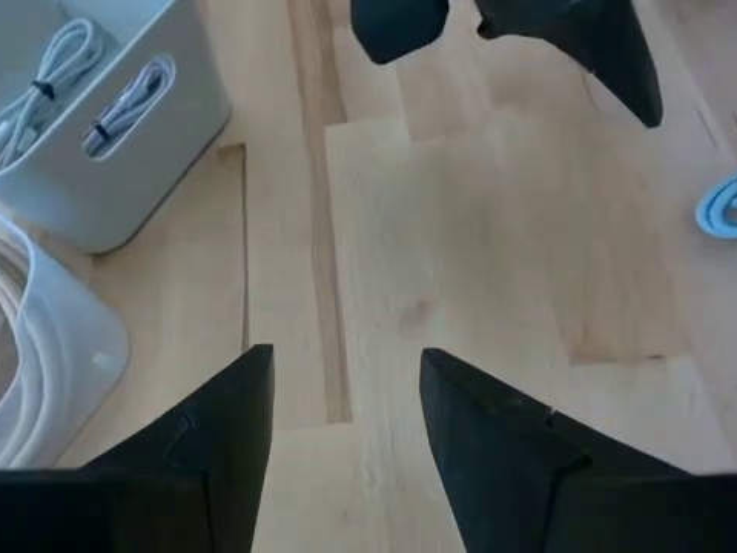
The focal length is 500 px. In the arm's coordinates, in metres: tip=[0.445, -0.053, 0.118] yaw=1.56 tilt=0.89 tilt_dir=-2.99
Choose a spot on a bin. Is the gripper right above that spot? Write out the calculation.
Bin: pixel (37, 114)
Spot straight below the gripper: (381, 456)
Gap right in the picture: about -0.190 m
Gap up in the picture: about 0.203 m
Picture right, in the arm's axes = (cos(yaw), sin(yaw)) = (cos(1.56), sin(1.56)) = (0.011, 1.000)
Picture up, in the arm's axes = (-sin(yaw), cos(yaw)) = (-1.000, 0.011)
Move = gap right * picture right + gap up * picture up = -0.190 * (0.011, 1.000) + 0.203 * (-1.000, 0.011) = (-0.205, -0.188) m
New position = tip + move = (0.445, -0.053) + (-0.205, -0.188) = (0.240, -0.241) m
Length of the move = sqrt((-0.205)^2 + (-0.188)^2) = 0.278 m
Lined up (within 0.02 m)? 0.278 >= 0.02, so no
